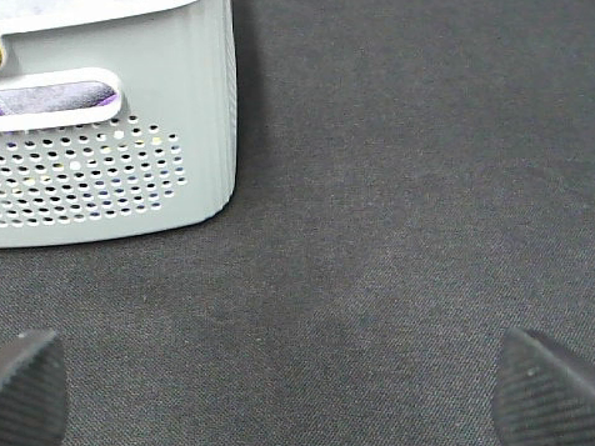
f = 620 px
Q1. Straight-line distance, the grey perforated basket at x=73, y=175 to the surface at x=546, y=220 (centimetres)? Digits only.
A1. 31.8

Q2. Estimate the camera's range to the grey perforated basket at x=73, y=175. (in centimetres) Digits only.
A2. 36.4

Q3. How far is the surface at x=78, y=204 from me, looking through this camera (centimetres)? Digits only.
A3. 38.7

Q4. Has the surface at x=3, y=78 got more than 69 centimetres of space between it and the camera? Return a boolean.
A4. False

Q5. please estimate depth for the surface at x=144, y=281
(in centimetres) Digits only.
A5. 40.8

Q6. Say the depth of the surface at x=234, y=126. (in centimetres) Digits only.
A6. 42.6

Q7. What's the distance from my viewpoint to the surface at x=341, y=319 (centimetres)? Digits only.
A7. 39.1

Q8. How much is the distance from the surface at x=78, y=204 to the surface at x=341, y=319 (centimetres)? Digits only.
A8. 18.2

